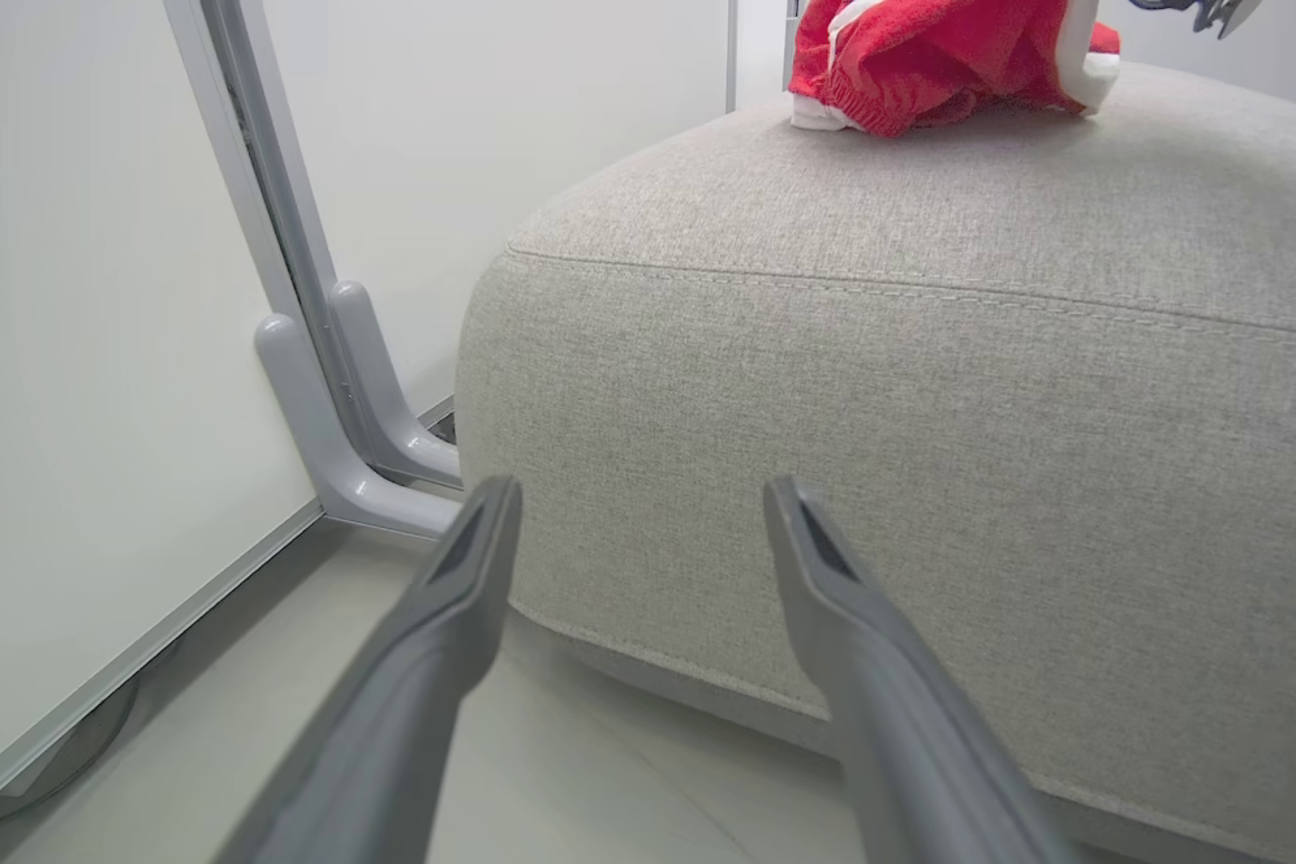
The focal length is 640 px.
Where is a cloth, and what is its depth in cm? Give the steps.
Location: (907, 63)
Endpoints: (793, 68), (1118, 68)
Span in pixels = 1118 - 793 = 325 px
Real span: about 15.2 cm
Depth = focal length * real span / span in pixels = 640 * 15.2 / 325 = 29.9 cm
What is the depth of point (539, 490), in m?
0.333
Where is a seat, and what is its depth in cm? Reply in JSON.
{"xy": [1098, 340], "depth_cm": 21.3}
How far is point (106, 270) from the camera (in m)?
0.385
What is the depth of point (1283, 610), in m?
0.208
